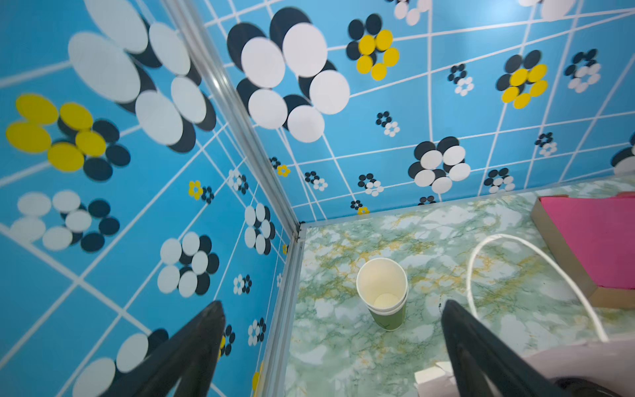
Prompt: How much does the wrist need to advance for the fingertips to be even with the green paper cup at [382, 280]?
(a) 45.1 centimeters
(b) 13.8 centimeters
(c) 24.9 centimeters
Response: (c) 24.9 centimeters

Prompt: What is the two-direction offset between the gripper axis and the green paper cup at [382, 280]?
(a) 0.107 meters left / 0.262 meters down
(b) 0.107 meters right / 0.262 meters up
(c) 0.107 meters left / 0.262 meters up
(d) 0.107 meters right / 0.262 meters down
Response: (d) 0.107 meters right / 0.262 meters down

